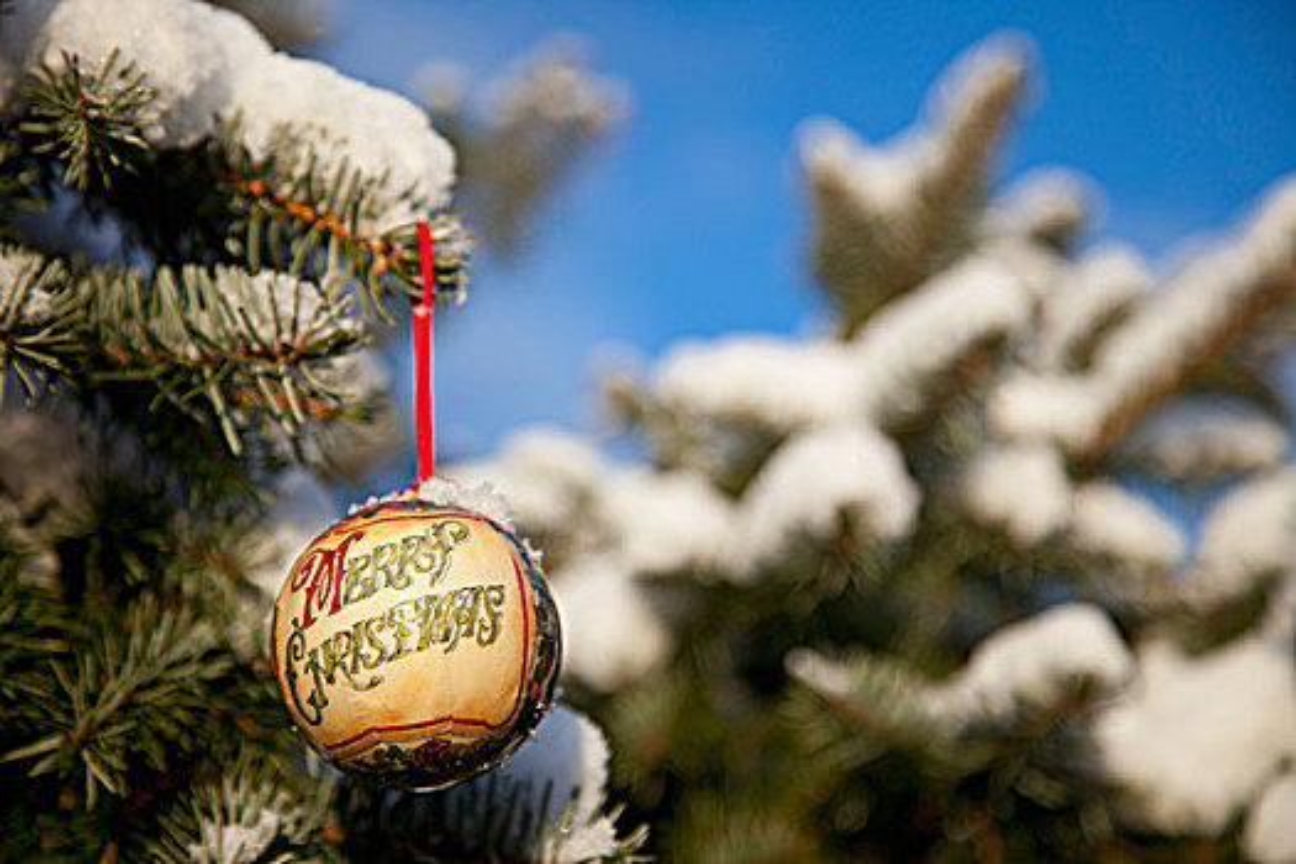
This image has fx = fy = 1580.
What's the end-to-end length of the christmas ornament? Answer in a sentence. Along its longest axis, the christmas ornament measures 13.3 cm.
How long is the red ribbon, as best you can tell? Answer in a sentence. At its longest, the red ribbon measures roughly 6.7 cm.
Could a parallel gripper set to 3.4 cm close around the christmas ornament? no
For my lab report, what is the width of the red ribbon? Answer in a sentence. The span of the red ribbon from edge to edge is 0.5 cm.
